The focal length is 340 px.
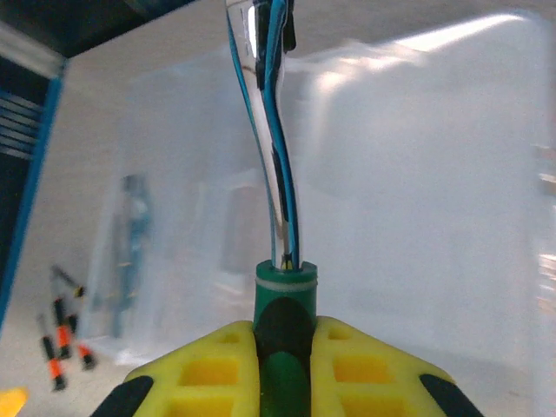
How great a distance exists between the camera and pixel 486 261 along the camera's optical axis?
0.799ft

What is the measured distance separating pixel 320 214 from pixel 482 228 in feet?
0.44

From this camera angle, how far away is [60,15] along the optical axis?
0.61 m

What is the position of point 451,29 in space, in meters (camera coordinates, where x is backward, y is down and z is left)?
(-0.292, -0.158, -0.149)

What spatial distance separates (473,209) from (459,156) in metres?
0.04

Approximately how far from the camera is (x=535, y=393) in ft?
0.71

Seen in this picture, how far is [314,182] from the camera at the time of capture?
1.094 ft

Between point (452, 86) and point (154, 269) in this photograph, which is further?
point (154, 269)

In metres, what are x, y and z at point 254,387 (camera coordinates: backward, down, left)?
(-0.060, 0.031, 0.004)

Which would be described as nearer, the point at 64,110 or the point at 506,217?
the point at 506,217

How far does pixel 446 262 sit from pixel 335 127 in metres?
0.16

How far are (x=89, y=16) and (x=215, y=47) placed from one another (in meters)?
0.32

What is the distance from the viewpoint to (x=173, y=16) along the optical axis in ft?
1.74

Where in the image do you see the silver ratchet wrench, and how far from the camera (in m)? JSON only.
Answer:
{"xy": [269, 148], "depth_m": 0.076}

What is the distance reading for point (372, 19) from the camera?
33.6 centimetres

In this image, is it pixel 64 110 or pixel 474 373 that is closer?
pixel 474 373

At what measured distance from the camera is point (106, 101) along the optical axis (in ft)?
1.93

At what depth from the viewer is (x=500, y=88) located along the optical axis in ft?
0.86
